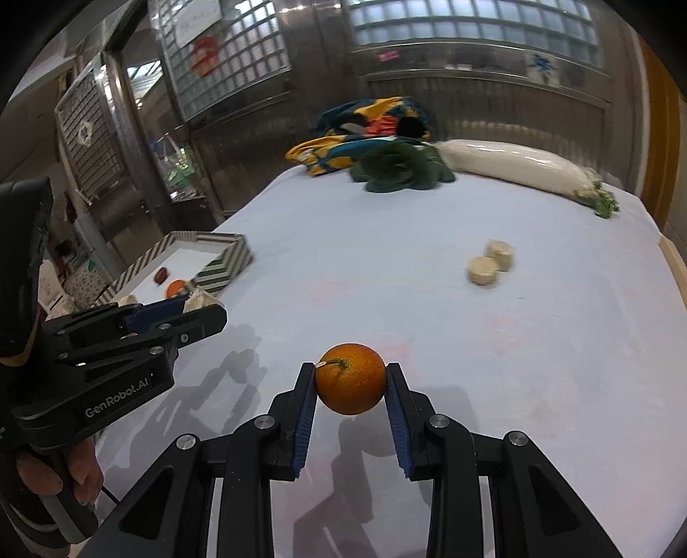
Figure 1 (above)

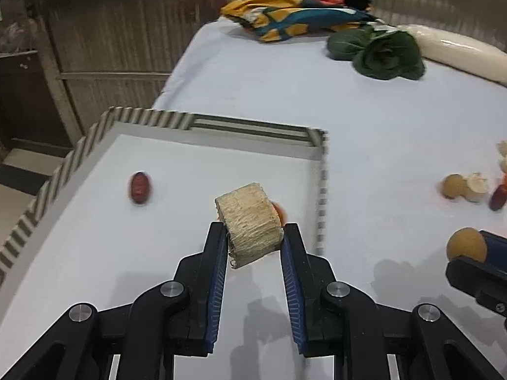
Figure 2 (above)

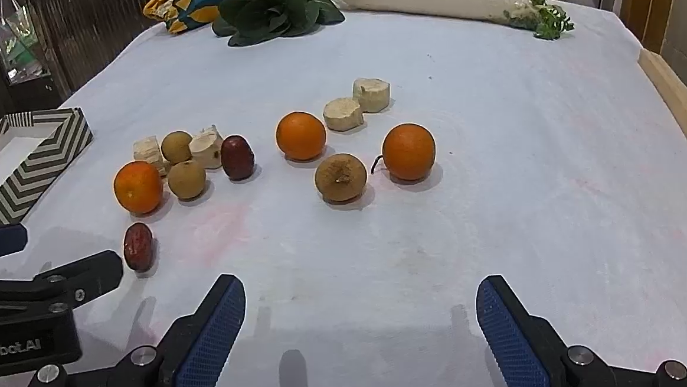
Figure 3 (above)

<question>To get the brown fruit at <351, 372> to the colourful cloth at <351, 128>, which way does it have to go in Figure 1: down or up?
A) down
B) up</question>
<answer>B</answer>
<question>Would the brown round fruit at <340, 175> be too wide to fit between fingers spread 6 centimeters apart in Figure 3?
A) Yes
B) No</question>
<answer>B</answer>
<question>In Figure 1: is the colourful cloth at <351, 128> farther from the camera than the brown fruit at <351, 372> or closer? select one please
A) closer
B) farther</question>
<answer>B</answer>
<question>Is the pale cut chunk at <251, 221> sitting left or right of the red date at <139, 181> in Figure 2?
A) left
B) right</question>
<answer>B</answer>
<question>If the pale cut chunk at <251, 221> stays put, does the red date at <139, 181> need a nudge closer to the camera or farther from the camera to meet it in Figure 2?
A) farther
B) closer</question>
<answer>B</answer>
